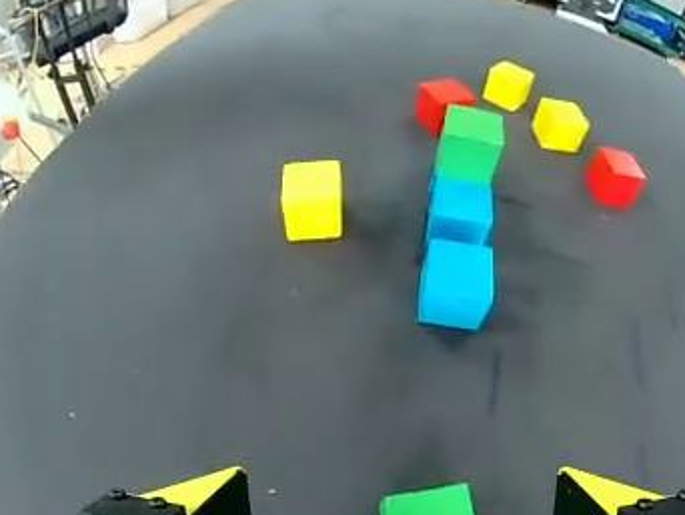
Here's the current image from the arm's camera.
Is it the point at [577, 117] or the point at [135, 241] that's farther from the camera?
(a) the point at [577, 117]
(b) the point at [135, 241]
a
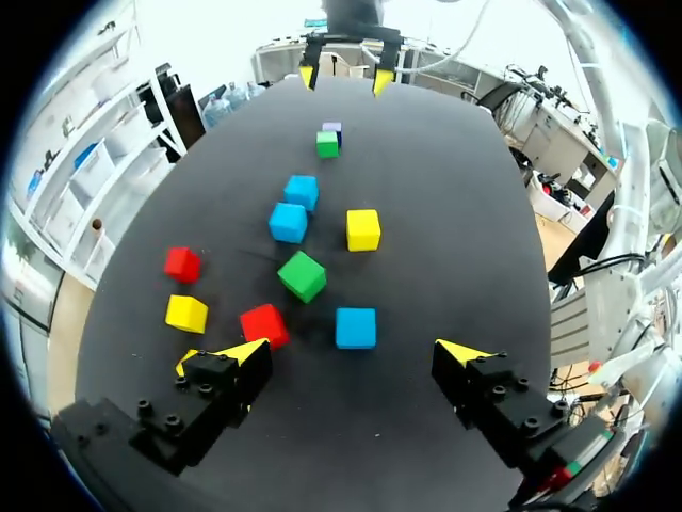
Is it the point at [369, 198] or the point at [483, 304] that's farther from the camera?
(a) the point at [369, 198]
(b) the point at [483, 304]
a
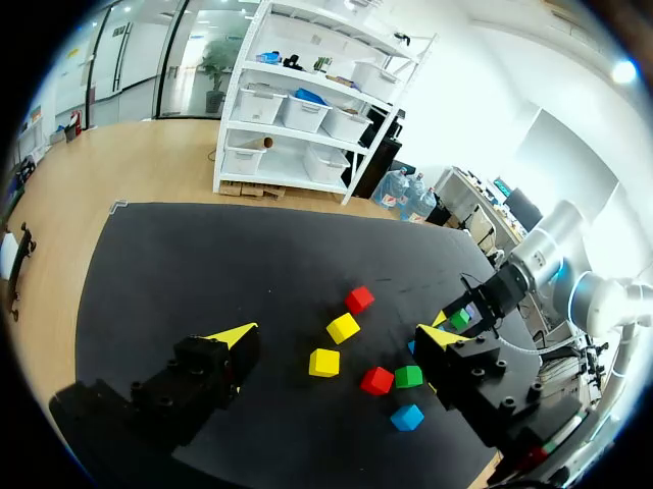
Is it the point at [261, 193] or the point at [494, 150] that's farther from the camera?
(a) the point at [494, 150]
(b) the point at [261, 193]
a
